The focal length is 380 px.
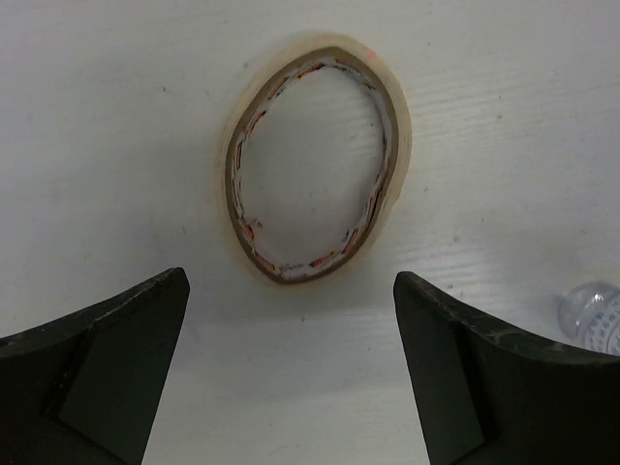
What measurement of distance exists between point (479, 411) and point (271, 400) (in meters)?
0.14

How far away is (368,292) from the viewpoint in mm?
181

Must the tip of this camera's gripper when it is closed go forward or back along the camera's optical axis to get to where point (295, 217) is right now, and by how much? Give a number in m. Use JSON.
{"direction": "forward", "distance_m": 0.025}

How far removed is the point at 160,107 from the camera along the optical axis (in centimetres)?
16.7

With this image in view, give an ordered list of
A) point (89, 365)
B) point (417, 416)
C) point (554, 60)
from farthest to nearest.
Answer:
point (417, 416) → point (554, 60) → point (89, 365)

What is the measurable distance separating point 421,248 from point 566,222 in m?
0.07

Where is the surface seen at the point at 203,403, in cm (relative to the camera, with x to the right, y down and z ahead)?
(-5.1, 8.7, 19.7)

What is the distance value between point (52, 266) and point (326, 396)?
0.495ft

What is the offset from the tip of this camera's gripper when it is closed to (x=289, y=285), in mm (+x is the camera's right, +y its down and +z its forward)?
(0, 4, 14)

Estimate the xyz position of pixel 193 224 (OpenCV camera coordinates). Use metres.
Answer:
(-0.051, -0.005, 0.177)

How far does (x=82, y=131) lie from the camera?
170 millimetres

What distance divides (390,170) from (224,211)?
0.07 m

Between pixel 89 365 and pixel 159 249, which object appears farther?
pixel 159 249

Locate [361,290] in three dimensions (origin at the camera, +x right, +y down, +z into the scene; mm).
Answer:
(28, 26, 181)

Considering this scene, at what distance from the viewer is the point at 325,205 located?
0.17 metres

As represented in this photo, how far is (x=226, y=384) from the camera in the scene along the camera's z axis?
194 mm

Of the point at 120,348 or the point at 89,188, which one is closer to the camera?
the point at 120,348

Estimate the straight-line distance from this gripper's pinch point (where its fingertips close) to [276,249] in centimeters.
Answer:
3.1

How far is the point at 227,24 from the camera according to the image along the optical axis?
0.16m

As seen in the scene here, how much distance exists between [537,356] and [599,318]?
12.4 cm

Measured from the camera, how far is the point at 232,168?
0.515 feet

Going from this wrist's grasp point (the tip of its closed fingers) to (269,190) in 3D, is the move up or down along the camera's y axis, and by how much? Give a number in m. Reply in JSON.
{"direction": "up", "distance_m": 0.037}

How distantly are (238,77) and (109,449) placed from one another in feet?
0.46

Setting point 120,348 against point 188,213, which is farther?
point 188,213

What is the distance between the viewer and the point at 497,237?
0.568ft

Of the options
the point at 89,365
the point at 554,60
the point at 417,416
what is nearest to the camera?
the point at 89,365

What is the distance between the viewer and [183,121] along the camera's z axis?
6.61 inches
